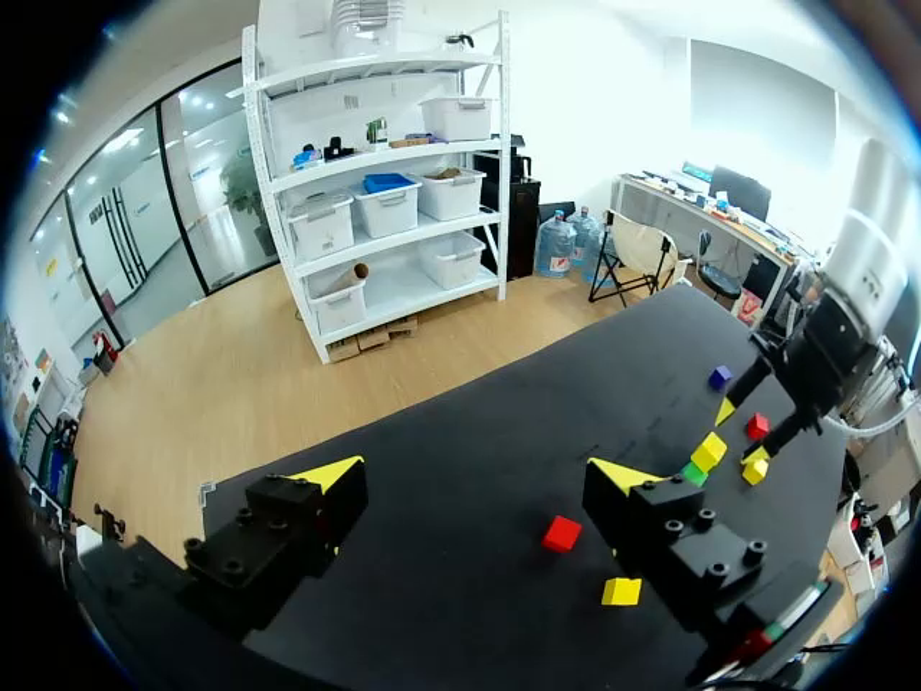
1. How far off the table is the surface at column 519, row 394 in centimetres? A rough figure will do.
~0 cm
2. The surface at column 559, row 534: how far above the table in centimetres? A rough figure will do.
~3 cm
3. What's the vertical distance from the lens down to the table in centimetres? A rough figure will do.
~34 cm
